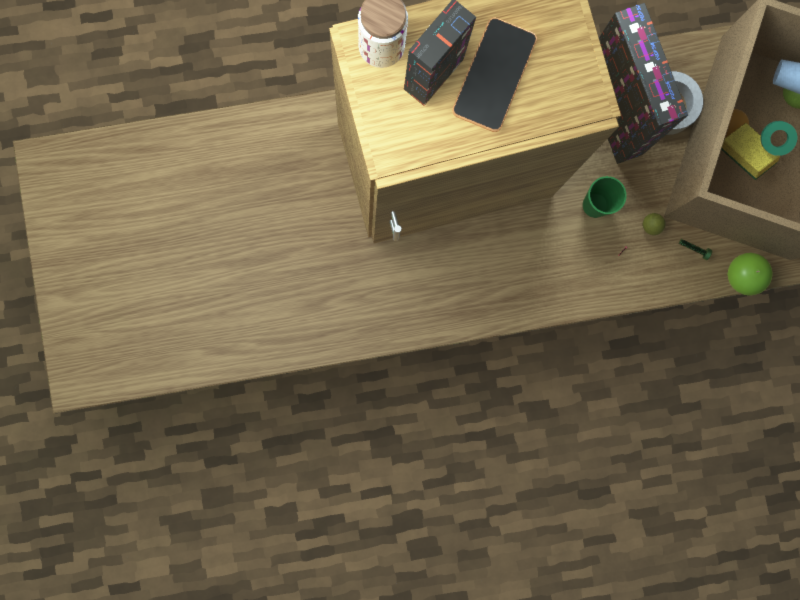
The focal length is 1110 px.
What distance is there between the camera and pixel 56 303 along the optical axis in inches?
82.51

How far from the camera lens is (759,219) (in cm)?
194.5

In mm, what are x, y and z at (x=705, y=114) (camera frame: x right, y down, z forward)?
(575, -349, 2093)

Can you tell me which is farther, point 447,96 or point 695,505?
point 695,505

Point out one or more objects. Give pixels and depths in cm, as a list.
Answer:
- box [639,83]: 187.1 cm

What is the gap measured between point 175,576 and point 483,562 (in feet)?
2.438

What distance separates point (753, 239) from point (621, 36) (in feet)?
1.610

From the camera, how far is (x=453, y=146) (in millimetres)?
1574

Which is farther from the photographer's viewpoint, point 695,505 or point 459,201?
point 695,505

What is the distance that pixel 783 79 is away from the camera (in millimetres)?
2065

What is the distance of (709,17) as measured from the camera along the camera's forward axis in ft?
9.311

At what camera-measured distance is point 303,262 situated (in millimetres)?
2119

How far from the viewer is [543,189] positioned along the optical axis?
6.597 ft

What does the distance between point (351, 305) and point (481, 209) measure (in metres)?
0.307

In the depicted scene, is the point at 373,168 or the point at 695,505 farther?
the point at 695,505

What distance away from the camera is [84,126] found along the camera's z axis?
275.9 cm

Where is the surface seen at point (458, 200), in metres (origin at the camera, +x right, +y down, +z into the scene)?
(0.098, -0.167, 1.870)

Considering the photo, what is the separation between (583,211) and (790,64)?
0.464 m
